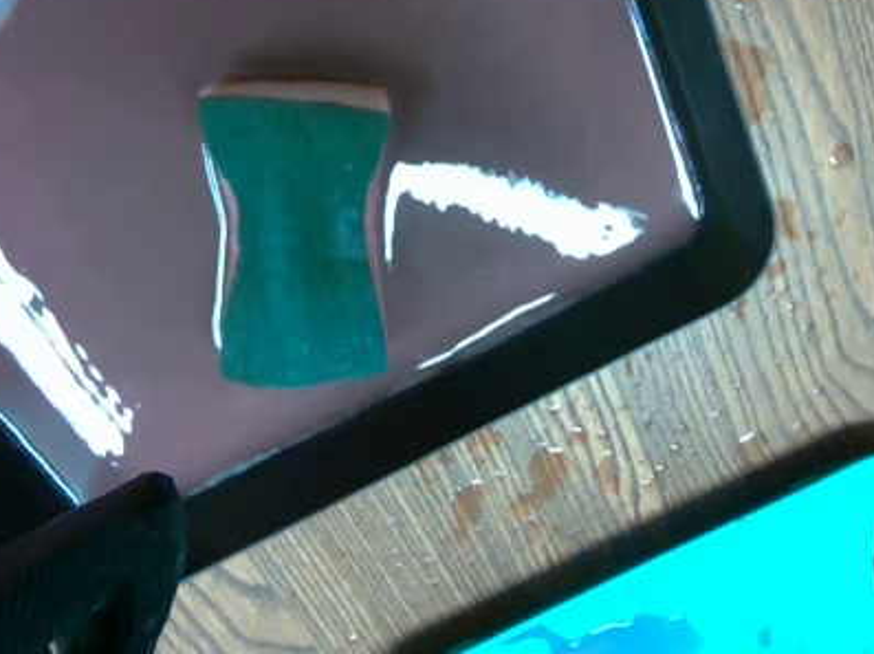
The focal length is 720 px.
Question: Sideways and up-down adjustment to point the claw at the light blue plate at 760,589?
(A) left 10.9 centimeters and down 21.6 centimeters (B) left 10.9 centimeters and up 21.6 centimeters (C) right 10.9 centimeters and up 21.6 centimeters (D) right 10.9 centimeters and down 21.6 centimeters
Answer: (D) right 10.9 centimeters and down 21.6 centimeters

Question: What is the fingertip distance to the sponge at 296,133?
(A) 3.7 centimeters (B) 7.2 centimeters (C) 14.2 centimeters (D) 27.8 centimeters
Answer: (C) 14.2 centimeters

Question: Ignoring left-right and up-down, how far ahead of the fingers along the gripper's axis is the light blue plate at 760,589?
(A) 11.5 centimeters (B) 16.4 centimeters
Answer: (B) 16.4 centimeters

